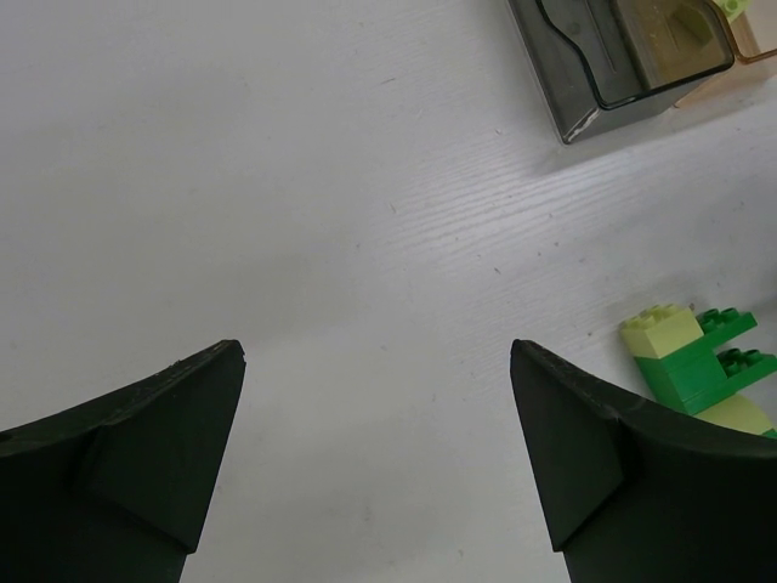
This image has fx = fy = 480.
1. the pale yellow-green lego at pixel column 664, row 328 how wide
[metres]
0.042
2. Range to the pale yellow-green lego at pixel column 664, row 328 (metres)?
0.280
